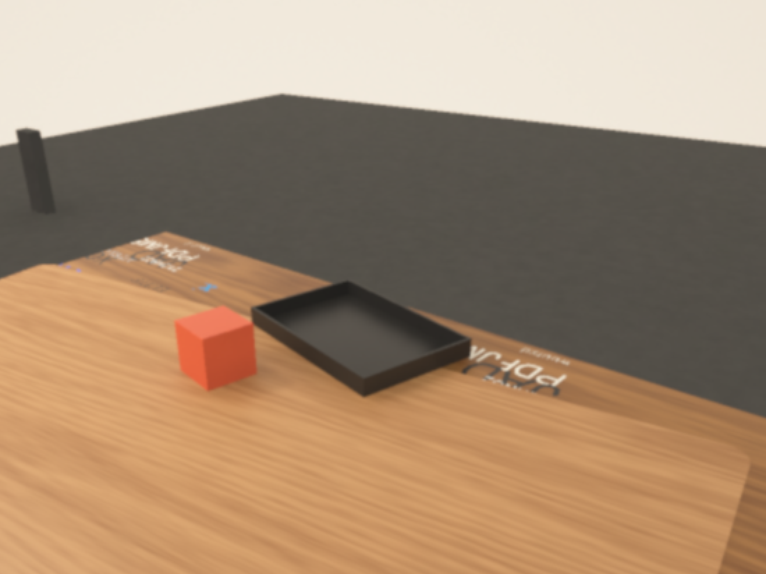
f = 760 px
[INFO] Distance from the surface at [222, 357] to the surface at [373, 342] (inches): 4.2
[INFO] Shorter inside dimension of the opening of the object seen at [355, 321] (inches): 3.2
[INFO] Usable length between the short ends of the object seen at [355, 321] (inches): 4.9
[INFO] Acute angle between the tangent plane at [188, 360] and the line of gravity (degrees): 0
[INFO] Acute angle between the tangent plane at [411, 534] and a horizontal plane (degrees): 0
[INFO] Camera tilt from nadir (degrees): 68
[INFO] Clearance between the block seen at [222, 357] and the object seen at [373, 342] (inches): 1.4
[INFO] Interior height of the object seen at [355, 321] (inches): 0.4
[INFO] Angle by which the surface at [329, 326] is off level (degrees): 0
